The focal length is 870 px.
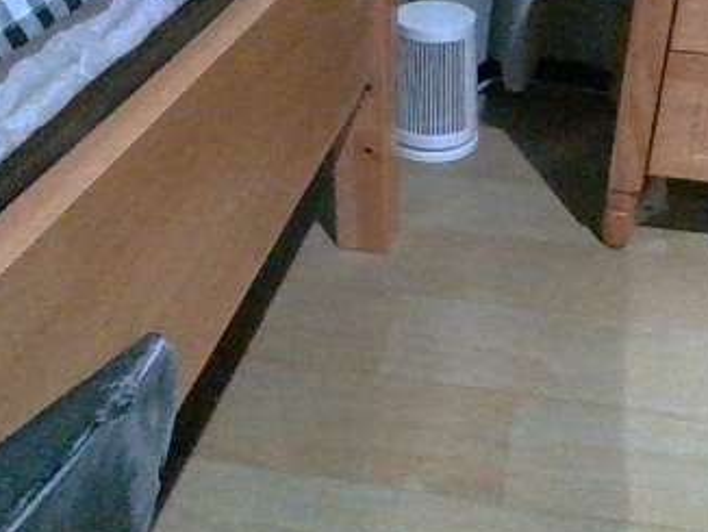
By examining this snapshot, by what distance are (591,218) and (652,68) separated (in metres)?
0.238

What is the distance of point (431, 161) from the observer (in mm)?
1137

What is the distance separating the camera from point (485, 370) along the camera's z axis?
847mm

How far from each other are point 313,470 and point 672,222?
0.541 m

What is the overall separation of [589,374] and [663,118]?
0.279 meters

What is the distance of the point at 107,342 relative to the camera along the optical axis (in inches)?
14.91

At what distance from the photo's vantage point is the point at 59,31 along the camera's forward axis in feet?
1.156

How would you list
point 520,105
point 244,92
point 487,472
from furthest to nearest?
1. point 520,105
2. point 487,472
3. point 244,92

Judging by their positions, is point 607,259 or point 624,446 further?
point 607,259

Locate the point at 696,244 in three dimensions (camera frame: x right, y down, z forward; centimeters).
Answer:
(39.8, -2.5, 97.7)

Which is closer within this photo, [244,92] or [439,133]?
[244,92]

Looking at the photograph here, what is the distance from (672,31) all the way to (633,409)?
1.219 feet

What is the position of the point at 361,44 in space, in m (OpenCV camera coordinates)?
(0.007, -0.183, 0.706)

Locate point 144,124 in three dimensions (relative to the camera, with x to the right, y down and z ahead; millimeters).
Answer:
(-93, -64, 394)

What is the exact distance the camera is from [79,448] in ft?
0.273

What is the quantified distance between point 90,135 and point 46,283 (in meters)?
0.084

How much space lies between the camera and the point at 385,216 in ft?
3.157

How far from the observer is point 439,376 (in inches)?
33.28

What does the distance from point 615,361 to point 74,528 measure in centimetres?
81.7

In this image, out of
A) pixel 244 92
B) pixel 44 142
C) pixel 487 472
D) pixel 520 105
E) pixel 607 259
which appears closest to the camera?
pixel 44 142

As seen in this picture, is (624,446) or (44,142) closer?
(44,142)

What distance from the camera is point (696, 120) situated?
863 millimetres

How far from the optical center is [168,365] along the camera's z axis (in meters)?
0.104
